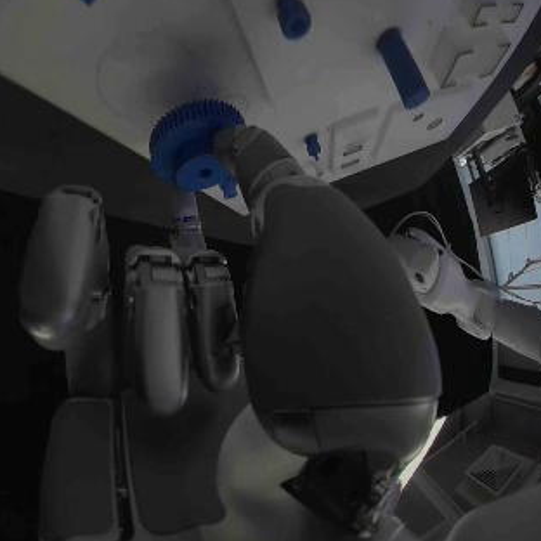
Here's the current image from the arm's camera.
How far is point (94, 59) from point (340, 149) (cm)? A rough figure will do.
The actual distance between point (94, 59) and point (340, 149) is close to 24 cm.

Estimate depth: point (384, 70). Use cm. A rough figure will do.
In camera coordinates, point (384, 70) has a depth of 13 cm.

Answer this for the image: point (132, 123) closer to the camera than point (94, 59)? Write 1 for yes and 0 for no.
0

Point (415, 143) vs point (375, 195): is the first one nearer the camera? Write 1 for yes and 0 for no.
1

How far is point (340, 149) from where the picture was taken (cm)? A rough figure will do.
The z-distance from the camera to point (340, 149) is 25 cm.

